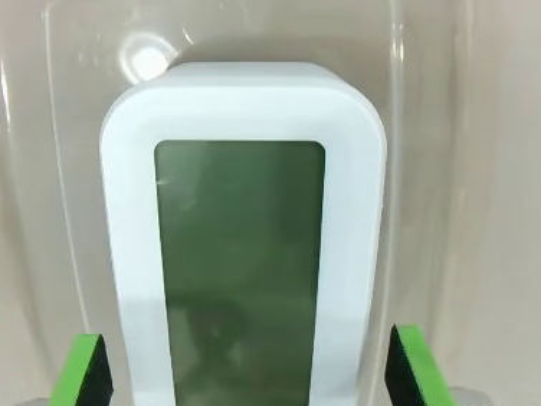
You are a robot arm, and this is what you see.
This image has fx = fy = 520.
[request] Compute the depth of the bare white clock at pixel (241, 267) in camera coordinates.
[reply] 13.0 cm
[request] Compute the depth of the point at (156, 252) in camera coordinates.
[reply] 12.9 cm
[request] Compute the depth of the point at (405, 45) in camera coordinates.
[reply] 15.5 cm
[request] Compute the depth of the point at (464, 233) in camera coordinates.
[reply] 17.7 cm
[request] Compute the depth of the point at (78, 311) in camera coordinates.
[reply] 19.8 cm
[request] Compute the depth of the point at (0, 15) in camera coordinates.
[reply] 15.3 cm
